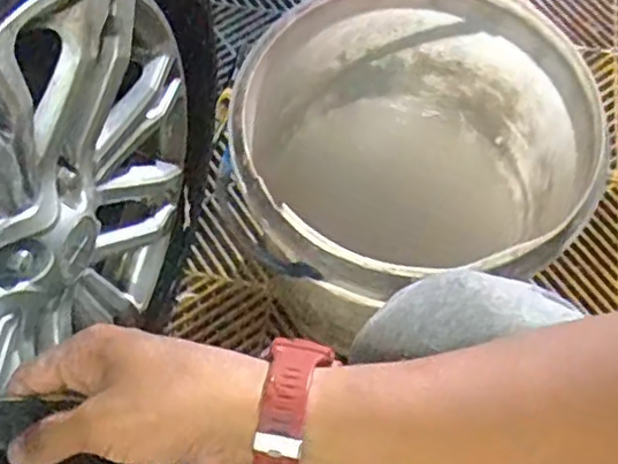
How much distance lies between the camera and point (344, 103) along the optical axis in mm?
766

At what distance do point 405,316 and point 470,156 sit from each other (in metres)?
0.377

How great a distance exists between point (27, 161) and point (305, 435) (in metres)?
0.261

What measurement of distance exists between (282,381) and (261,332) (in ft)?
1.575

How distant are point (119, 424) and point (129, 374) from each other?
2.3cm

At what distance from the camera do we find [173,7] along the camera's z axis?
0.592 meters

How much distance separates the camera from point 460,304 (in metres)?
0.420

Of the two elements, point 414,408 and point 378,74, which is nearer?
point 414,408

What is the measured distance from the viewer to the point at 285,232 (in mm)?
531

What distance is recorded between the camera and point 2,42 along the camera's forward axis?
38.9cm

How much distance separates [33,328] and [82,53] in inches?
8.66

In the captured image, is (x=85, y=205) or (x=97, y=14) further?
(x=85, y=205)

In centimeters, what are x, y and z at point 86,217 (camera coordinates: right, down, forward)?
(-17.4, -1.2, 55.6)

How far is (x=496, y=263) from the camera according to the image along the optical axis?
51.1cm

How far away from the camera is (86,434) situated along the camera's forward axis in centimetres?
34.2

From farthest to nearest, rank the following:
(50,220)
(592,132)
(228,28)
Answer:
1. (228,28)
2. (592,132)
3. (50,220)

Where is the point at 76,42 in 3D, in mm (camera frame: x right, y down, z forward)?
(-157, -128, 471)

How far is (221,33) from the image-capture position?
992 mm

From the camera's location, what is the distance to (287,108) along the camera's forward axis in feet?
2.424

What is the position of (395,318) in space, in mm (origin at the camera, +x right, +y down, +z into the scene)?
(53, 52, 440)

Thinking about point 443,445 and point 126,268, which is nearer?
point 443,445

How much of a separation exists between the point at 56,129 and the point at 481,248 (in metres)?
0.517

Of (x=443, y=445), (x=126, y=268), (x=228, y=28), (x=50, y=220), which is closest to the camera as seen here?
(x=443, y=445)
